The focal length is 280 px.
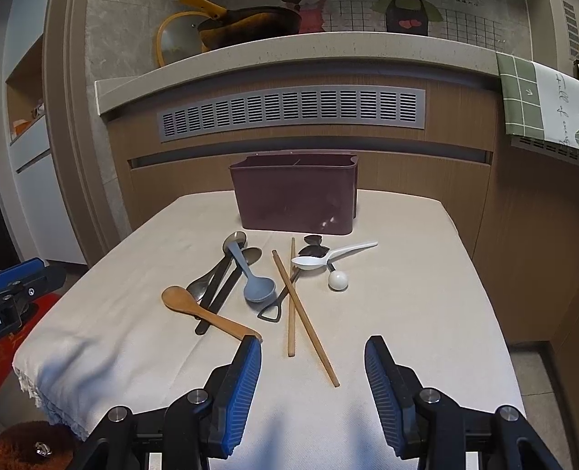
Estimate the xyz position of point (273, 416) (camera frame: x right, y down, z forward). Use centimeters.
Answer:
(-1.4, 13.0, 17.2)

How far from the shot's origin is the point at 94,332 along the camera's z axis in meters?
0.259

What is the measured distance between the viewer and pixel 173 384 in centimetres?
19.9

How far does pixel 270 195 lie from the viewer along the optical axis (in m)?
0.409

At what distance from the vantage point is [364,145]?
1.715 feet

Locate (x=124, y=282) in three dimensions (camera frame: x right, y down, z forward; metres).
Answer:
(-0.239, 0.061, 0.349)

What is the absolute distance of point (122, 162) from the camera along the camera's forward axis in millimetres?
681

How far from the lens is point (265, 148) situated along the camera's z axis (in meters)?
0.581

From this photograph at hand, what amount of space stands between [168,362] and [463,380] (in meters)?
0.261

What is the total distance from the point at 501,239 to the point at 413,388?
24.12 inches

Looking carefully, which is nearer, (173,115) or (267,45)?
(267,45)

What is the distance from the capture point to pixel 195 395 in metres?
0.074

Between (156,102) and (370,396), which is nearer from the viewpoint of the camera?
(370,396)

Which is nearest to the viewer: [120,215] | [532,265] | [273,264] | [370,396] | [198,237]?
[370,396]

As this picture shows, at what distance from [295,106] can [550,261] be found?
27.73 inches

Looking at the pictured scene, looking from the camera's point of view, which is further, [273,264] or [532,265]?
[532,265]

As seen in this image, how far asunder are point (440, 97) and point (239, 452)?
0.591 meters

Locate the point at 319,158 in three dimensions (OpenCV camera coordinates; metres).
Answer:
(0.046, -0.123, 0.434)

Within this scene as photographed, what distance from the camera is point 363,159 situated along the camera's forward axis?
1.739 ft

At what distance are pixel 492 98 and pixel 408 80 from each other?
173mm

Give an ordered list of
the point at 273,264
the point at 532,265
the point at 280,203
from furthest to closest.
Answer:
the point at 532,265
the point at 280,203
the point at 273,264

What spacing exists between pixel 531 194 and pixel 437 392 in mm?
616

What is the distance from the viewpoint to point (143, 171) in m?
0.678
